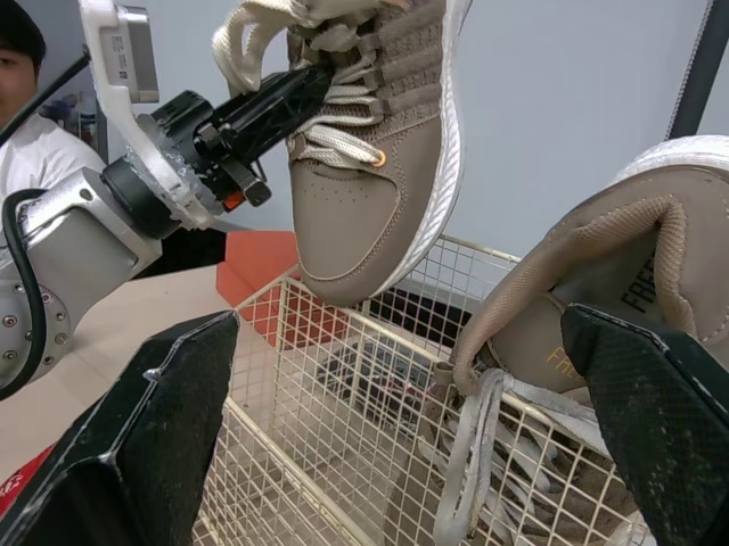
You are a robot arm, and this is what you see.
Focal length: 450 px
<question>Of the spot at pixel [146, 138] and the spot at pixel [664, 261], which lies nearer to the camera?
A. the spot at pixel [146, 138]
B. the spot at pixel [664, 261]</question>
<answer>B</answer>
<question>Of the spot at pixel [378, 162] and the spot at pixel [691, 370], which lies nearer to the camera?
A. the spot at pixel [378, 162]
B. the spot at pixel [691, 370]</question>
<answer>B</answer>
<question>Estimate how far the spot at pixel [146, 138] lies from the spot at pixel [334, 73] in the physical scene.
A. 155 mm
B. 93 mm</question>
<answer>B</answer>
<question>I need the actual distance from the spot at pixel [409, 241] to the spot at pixel [324, 159], not the on-screen one.
A. 95 mm
B. 60 mm
C. 150 mm
D. 38 mm</question>
<answer>B</answer>
<question>If you stretched a string from the spot at pixel [664, 261] straight to the spot at pixel [378, 162], how long would it be?
A. 124 mm
B. 269 mm</question>
<answer>A</answer>
<question>how far away is the spot at pixel [324, 159] from the camera in this shot
A. 223 mm
B. 533 mm
C. 345 mm</question>
<answer>A</answer>
<question>If I'm looking through this camera, how far away is the spot at pixel [334, 73]?
A. 100 mm
B. 217 mm
C. 1032 mm
D. 473 mm</question>
<answer>B</answer>
